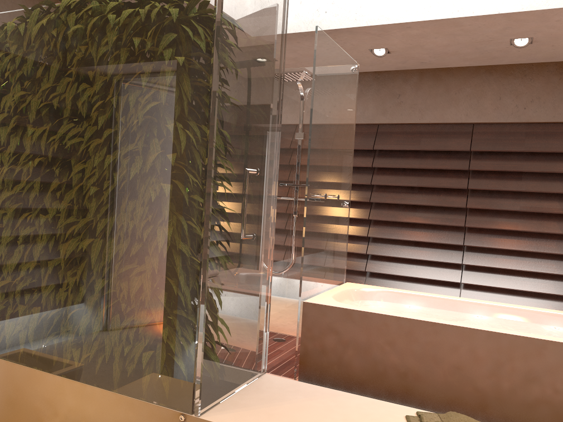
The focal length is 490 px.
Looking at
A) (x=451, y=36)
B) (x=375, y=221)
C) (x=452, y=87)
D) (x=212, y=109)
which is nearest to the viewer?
(x=212, y=109)

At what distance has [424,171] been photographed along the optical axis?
518cm

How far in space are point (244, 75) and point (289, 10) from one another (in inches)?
124

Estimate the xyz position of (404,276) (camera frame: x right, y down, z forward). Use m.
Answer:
(1.32, 0.70, 5.27)

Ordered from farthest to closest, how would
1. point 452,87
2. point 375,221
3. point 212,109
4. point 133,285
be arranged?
point 375,221
point 452,87
point 133,285
point 212,109

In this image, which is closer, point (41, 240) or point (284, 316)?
point (41, 240)

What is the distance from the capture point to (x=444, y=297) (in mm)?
3500

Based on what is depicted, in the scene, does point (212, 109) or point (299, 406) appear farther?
point (299, 406)

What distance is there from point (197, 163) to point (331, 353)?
2.13m

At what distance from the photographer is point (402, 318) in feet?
9.21

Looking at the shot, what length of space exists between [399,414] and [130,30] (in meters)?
1.19

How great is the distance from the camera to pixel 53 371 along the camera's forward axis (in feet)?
4.52

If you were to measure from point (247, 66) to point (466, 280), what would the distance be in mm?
4285

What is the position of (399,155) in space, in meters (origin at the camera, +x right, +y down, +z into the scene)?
(1.26, -0.59, 5.27)

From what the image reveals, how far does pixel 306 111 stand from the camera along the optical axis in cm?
401

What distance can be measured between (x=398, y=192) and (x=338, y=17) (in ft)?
6.77

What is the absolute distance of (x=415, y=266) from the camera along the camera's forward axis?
5.19 metres

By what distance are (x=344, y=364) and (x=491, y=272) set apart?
2.60 meters

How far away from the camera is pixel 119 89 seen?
127 cm

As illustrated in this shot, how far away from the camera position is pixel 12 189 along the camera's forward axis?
4.75 feet

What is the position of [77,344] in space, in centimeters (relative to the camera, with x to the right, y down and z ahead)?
(-55, 36, 134)

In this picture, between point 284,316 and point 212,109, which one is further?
point 284,316

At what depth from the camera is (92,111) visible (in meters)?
1.31
